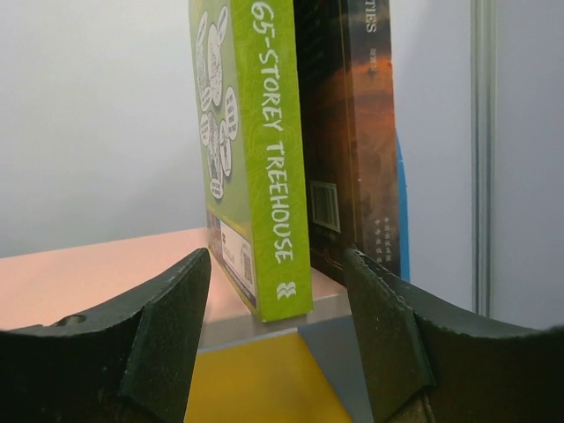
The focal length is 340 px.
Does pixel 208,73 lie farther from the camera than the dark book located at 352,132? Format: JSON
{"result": true}

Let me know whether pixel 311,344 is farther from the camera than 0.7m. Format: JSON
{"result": false}

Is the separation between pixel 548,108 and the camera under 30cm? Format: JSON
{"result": false}

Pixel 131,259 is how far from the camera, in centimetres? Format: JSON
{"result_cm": 25.5}

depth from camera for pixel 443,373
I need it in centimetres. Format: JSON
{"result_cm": 6.3}

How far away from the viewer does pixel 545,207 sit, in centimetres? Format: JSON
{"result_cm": 57.9}

